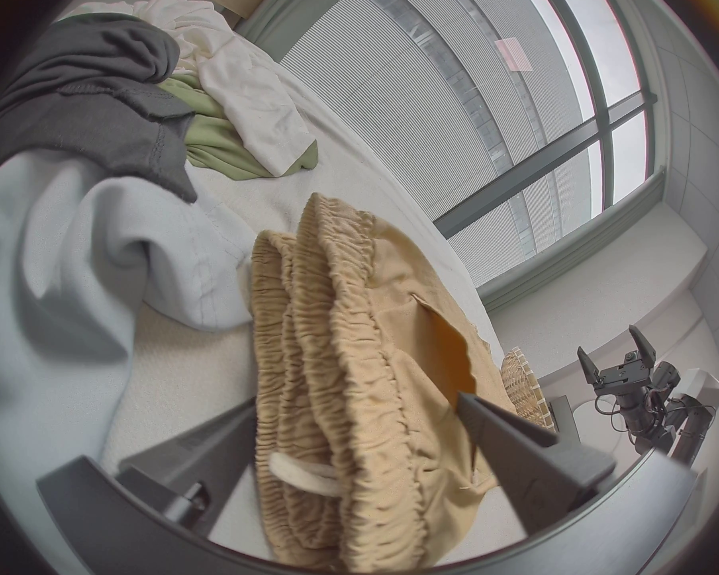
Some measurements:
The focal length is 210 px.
> Tell me which of point [370, 220] and point [252, 307] sits nearer to the lens.
point [252, 307]
> Between point [497, 293] and point [328, 178], which is nearer the lens?
point [328, 178]
> What's the distance between point [328, 178] and point [370, 220] in cm?
14.9
> Of point [279, 163] and point [233, 128], which sits deeper in the scene?
point [279, 163]
> If I'm looking through this camera, how far away is point [439, 169] in cm?
109.7
> Can you estimate how far point [233, 128] is from point [252, 307] in cm?
13.0
